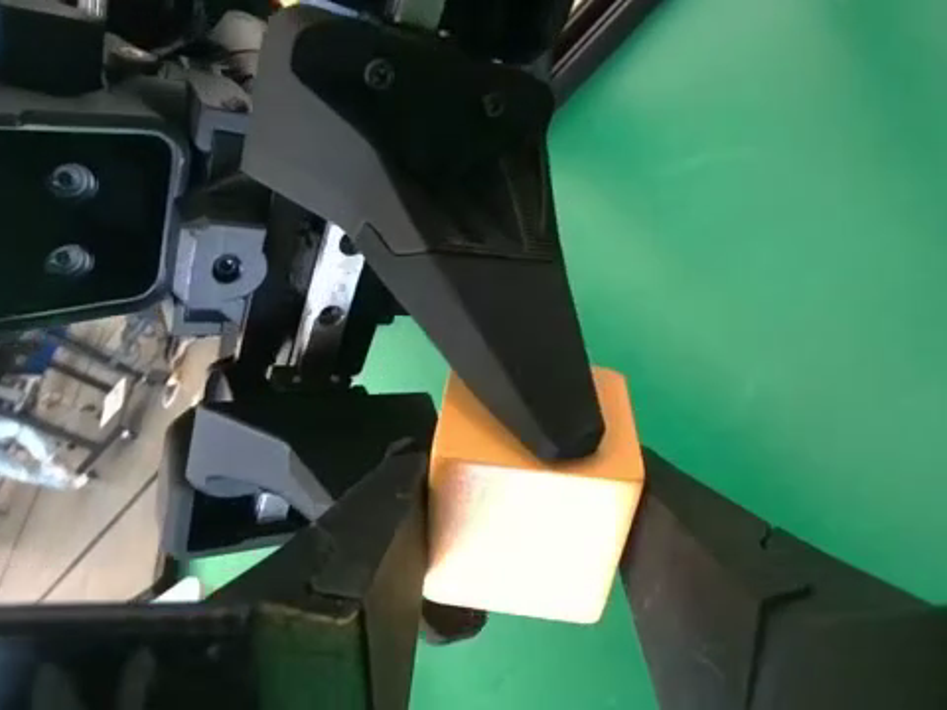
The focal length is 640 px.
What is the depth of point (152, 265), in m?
0.14
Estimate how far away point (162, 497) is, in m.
0.17
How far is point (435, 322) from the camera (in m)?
0.10
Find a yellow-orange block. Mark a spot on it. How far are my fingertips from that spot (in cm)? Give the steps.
Where the fingertips would meet: pixel (522, 472), depth: about 11.0 cm
Yellow-orange block: pixel (531, 523), depth: about 9.4 cm
Ahead = object depth - fingertip depth = 9.4 - 11.0 = -1.6 cm
Right of the fingertips: about 0.0 cm
Down from the fingertips: about 0.5 cm
Straight-line distance = sqrt(ahead^2 + right^2 + down^2) = sqrt((-1.6)^2 + 0.0^2 + 0.5^2) = 1.7 cm
